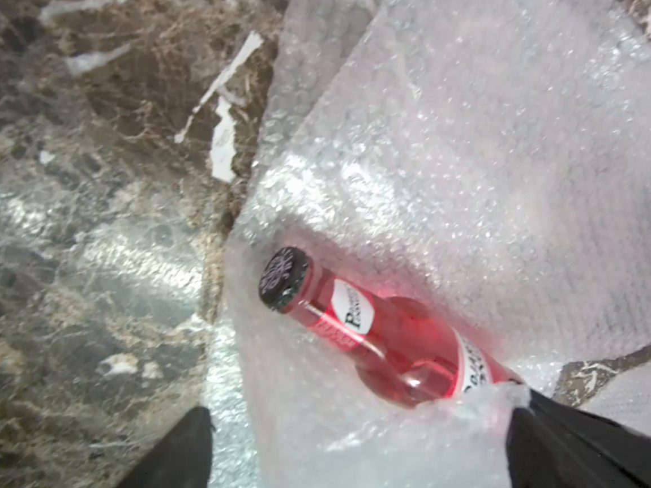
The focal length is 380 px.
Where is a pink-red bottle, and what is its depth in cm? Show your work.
Pixel: (417, 364)
Endpoints: (356, 372), (411, 299)
Size in the image = sqrt((411 - 356)^2 + (372 - 299)^2) = 91 px
Actual size ≈ 4.6 cm
Distance from the camera = focal length * actual size / size in the image = 380 * 4.6 / 91 = 19.2 cm
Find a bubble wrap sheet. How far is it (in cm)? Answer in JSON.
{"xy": [492, 173], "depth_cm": 24.2}
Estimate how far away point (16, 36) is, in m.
0.13
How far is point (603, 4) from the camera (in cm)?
23.8
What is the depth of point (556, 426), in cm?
19.4
